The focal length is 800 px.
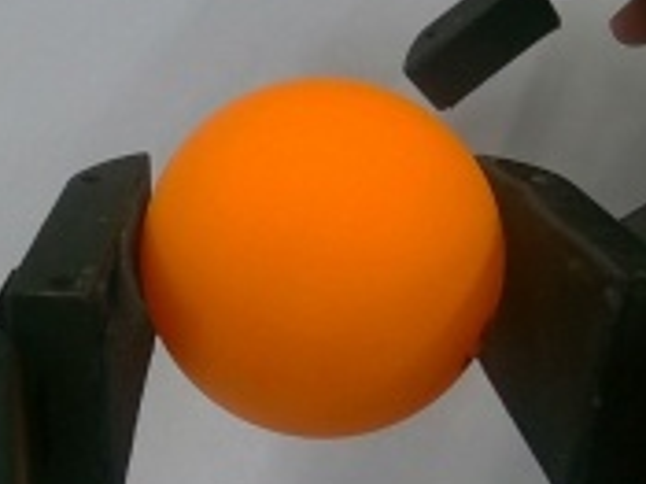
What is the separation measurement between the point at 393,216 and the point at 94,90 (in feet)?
0.67

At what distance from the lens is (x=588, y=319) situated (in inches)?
2.69

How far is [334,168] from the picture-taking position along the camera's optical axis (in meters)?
0.07

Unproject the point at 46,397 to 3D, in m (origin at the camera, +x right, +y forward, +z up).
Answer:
(-0.024, 0.066, -0.013)

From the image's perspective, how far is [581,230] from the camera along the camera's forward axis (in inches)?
2.91

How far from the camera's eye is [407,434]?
21.4cm

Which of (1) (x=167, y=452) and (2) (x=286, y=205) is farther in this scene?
(1) (x=167, y=452)

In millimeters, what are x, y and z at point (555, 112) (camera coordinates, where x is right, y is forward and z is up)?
(79, 284, 45)

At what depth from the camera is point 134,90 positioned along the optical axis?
255mm

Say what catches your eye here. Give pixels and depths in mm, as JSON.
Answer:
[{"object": "ball", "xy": [319, 253], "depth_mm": 69}]

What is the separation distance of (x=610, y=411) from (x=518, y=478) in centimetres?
15.5

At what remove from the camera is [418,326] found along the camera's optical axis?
7.2 centimetres

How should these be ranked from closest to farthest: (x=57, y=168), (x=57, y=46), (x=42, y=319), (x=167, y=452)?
(x=42, y=319), (x=167, y=452), (x=57, y=168), (x=57, y=46)

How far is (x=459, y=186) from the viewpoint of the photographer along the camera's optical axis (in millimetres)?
77

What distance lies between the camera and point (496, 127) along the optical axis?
0.28m

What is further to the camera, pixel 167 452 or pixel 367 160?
pixel 167 452

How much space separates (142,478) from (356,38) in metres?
0.17

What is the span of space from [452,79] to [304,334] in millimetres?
170
